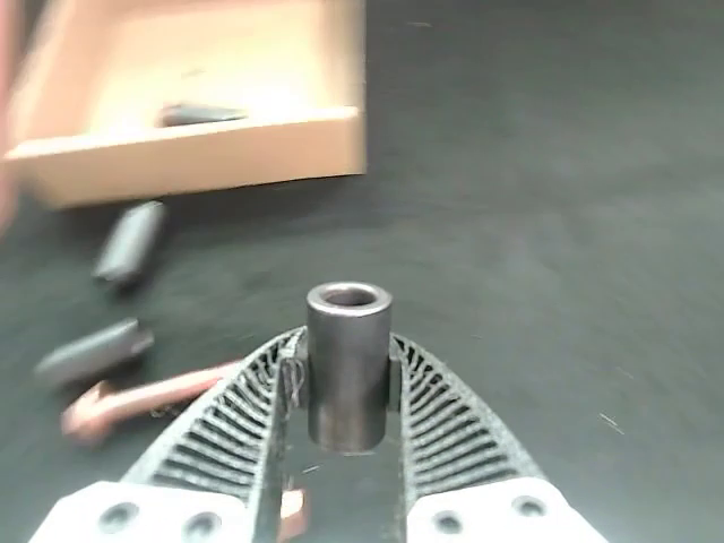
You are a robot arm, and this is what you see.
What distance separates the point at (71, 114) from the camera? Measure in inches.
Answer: 11.2 inches
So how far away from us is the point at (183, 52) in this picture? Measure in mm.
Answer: 314 millimeters
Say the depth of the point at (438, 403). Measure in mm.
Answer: 104 millimeters
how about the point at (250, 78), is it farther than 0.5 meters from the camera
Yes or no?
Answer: no
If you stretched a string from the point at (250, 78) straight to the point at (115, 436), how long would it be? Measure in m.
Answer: 0.201 meters
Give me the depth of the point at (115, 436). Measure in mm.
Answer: 217 millimeters
